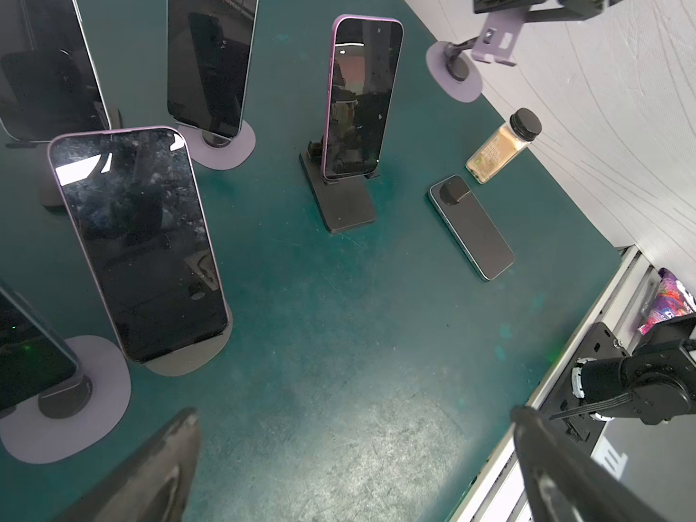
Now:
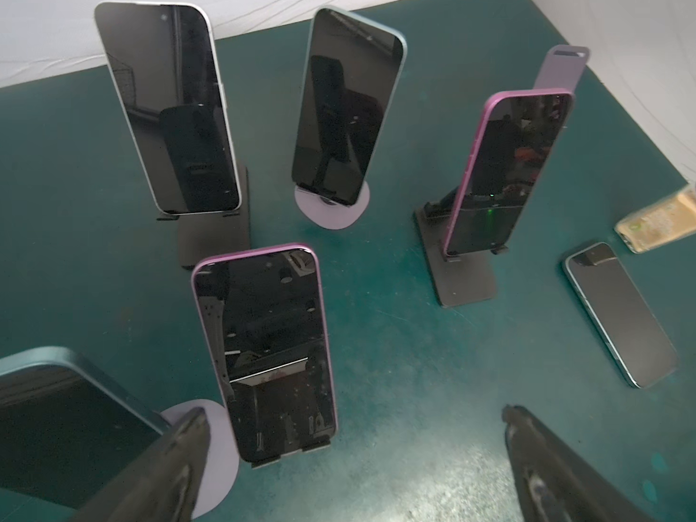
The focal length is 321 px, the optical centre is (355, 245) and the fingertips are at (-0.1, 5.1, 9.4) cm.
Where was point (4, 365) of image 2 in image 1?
out of view
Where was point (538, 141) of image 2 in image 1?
[380, 65]
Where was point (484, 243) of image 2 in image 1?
[358, 170]
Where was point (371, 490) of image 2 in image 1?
[275, 392]
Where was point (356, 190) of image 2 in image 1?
[236, 122]
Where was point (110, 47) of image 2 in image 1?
out of view
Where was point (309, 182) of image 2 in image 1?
[187, 116]
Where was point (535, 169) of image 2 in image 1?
[385, 94]
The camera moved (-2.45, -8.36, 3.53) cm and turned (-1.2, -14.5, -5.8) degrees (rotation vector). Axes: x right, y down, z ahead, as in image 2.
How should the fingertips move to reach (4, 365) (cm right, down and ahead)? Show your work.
Same point in image 1: out of view, so can't triangulate
Estimated depth ≈ 11.8 cm
Right of the camera ≈ -13.0 cm
Down from the camera ≈ 4.2 cm
Offset = (right, down, depth) - fingertips = (-13.0, 4.2, 11.8) - (-0.1, 5.1, 9.4) = (-12.9, -0.9, 2.4) cm
If I closed now, would that point be between the fingertips? no
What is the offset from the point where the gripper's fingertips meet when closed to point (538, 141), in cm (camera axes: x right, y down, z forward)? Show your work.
Same point in image 1: (380, 65)
Lens distortion: small, but non-square pixels can throw off triangulation
Estimated depth ≈ 24.8 cm
Right of the camera ≈ 14.2 cm
Down from the camera ≈ -7.5 cm
Offset = (right, down, depth) - fingertips = (14.2, -7.5, 24.8) - (-0.1, 5.1, 9.4) = (14.3, -12.6, 15.4) cm
If I closed now, would that point be between the fingertips? no
